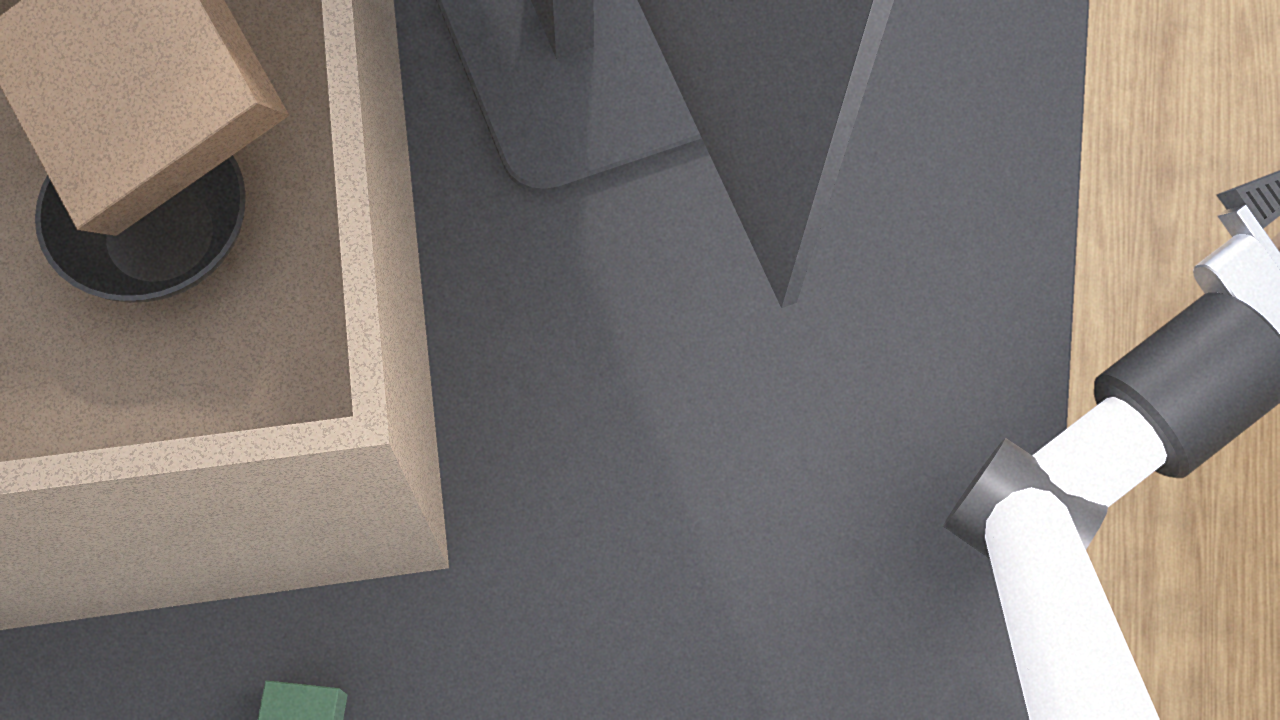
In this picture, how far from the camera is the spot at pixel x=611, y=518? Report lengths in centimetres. 75.6 cm
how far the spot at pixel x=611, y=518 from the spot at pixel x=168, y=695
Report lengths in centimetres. 24.9 cm
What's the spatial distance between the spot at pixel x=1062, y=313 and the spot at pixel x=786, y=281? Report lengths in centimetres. 25.3 cm
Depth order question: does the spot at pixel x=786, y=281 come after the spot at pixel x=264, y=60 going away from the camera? no
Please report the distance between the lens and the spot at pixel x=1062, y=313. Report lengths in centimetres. 80.7 cm
